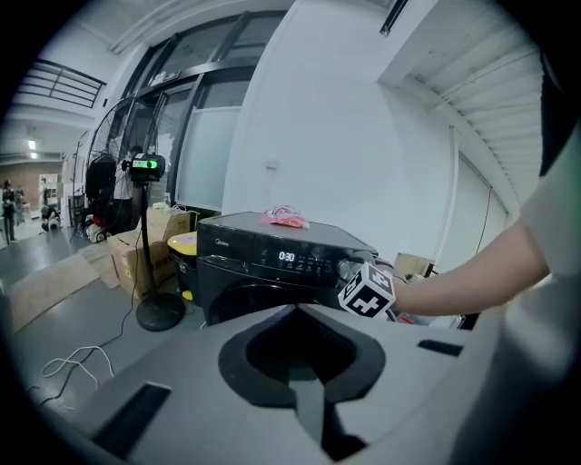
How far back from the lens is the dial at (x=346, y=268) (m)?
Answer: 0.363 meters, roughly.
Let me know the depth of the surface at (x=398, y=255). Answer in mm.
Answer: I'd estimate 1137 millimeters.
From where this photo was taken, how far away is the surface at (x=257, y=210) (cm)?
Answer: Roughly 111.1 centimeters.
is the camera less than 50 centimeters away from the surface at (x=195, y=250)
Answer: no
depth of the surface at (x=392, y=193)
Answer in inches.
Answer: The depth is 40.5 inches.
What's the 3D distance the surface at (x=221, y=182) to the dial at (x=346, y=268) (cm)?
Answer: Roughly 153.0 centimeters.
